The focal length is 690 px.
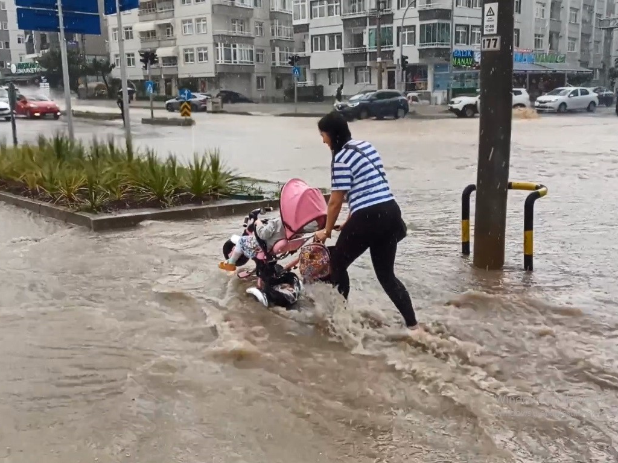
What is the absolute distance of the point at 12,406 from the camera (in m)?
4.29

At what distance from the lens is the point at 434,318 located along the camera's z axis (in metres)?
5.96

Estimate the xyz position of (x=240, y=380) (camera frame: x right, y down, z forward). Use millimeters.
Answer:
(-470, 1021, 4745)

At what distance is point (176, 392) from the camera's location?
4.54m

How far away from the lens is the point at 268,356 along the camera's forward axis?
202 inches

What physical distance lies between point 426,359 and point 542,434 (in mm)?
1165

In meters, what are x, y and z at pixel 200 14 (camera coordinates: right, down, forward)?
(-10.63, -21.29, 67.68)

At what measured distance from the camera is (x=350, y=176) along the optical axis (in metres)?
5.11

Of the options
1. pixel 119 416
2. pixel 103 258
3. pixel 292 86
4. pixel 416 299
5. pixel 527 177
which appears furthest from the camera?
pixel 292 86

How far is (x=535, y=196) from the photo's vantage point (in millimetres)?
6963

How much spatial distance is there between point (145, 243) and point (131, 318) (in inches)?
107

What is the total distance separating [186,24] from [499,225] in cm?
6722

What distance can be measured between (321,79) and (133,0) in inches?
2048

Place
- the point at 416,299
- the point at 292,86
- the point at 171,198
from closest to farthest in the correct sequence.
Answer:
the point at 416,299, the point at 171,198, the point at 292,86

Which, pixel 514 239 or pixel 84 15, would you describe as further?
pixel 84 15

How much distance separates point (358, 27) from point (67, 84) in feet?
166

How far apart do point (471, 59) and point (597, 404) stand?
5041 cm

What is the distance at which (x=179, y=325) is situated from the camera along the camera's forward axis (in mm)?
5794

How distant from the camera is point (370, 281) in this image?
23.4 ft

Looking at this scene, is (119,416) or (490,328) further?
(490,328)

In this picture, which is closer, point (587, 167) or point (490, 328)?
point (490, 328)

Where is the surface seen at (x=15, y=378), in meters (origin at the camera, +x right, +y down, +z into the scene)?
(-2.03, 1.02, 4.73)

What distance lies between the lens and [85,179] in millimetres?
10460
